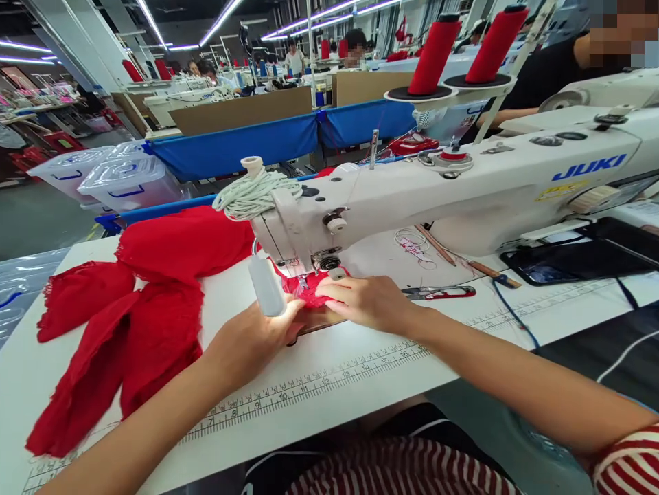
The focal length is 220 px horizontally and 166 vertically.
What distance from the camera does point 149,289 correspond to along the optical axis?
313 mm

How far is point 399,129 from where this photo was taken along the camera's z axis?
6.736ft

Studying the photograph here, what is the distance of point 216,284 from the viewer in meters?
0.360

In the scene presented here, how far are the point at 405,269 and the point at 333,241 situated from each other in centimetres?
21.5

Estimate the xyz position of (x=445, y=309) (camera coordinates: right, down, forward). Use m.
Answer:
(0.162, 0.115, 0.324)

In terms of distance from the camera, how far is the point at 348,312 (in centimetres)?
27.5

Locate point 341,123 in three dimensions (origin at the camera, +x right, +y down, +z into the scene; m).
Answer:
(0.078, -1.174, 1.563)

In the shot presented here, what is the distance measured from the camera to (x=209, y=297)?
0.346 meters

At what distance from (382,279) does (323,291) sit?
3.14 inches

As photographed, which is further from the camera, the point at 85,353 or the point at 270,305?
the point at 85,353

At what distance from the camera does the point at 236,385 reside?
0.205 m

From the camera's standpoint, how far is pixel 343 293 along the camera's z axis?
265 mm

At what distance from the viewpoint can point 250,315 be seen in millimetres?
230

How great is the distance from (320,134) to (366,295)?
180.6 centimetres

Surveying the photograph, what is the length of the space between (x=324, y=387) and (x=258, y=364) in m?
0.094

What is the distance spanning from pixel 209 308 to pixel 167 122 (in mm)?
1914

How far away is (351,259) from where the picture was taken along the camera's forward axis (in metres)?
0.405

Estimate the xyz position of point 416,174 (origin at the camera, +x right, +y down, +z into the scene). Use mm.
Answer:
(77, -87, 204)

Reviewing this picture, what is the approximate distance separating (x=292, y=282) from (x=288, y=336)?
0.347 ft

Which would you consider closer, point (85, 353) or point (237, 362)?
point (237, 362)
